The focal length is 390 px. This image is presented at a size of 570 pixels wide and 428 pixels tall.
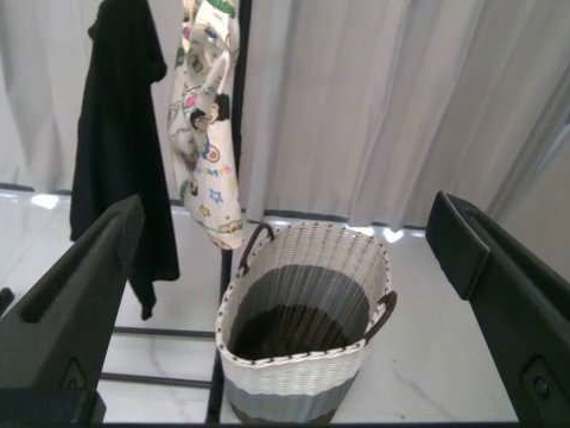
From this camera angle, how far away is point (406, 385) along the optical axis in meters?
1.252

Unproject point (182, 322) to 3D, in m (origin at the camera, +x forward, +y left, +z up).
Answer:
(1.284, 0.349, -0.369)

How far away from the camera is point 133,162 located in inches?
27.58

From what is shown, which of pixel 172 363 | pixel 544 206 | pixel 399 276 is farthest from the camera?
pixel 399 276

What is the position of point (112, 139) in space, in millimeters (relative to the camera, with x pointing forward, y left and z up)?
(665, 308, 132)

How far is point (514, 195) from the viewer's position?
1.750m

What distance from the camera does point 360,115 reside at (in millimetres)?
1642

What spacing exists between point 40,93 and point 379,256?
145.9 cm

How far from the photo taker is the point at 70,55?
4.675ft

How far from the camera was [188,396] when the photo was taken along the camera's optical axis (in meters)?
1.087

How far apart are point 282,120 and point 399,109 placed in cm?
51.9

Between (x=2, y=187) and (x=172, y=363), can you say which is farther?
(x=2, y=187)

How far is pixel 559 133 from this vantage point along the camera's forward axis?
155.9 cm

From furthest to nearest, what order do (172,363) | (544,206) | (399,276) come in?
(399,276)
(544,206)
(172,363)

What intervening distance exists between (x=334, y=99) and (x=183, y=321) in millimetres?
1033

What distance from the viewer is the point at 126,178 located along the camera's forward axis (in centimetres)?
69.6

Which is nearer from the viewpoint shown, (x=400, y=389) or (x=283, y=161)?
(x=400, y=389)

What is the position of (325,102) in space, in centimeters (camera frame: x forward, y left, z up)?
(158.2, -16.4, 45.2)

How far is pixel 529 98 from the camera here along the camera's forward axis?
1.618 metres

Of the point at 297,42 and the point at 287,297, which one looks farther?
the point at 297,42

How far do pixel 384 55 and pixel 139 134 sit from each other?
1.158 metres

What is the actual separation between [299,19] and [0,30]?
1091 mm

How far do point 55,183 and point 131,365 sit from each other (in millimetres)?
1022
